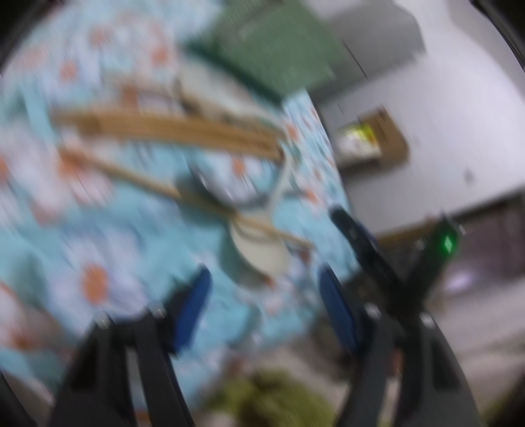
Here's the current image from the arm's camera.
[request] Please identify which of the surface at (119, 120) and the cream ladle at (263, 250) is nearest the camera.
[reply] The surface at (119, 120)
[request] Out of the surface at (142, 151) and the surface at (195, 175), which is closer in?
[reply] The surface at (142, 151)
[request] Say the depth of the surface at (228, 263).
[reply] About 14.6 cm
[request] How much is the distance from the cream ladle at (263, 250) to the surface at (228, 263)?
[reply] About 3.8 cm
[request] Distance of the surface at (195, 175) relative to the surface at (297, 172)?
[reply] About 15.5 cm
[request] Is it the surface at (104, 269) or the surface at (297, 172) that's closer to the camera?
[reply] The surface at (104, 269)
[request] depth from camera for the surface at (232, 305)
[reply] About 13.9 cm
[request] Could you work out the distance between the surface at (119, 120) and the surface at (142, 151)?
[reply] About 3.2 cm
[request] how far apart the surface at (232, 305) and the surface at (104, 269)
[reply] About 9.2 cm
